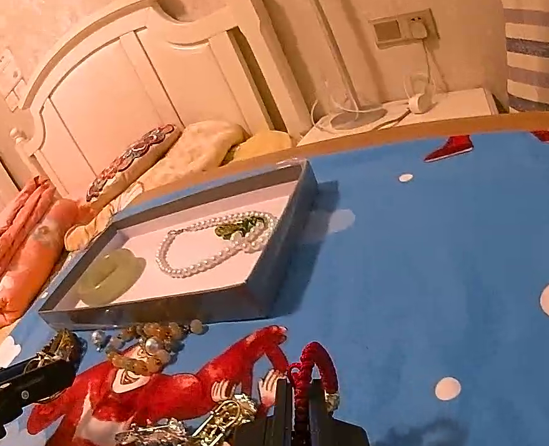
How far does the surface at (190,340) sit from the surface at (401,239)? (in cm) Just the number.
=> 16.9
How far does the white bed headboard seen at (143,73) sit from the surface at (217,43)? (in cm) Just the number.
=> 33.3
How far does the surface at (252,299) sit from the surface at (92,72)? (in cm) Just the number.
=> 146.2
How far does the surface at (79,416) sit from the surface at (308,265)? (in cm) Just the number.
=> 21.6
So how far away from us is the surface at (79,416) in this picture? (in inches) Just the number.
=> 9.6
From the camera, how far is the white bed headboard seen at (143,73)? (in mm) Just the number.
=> 1269
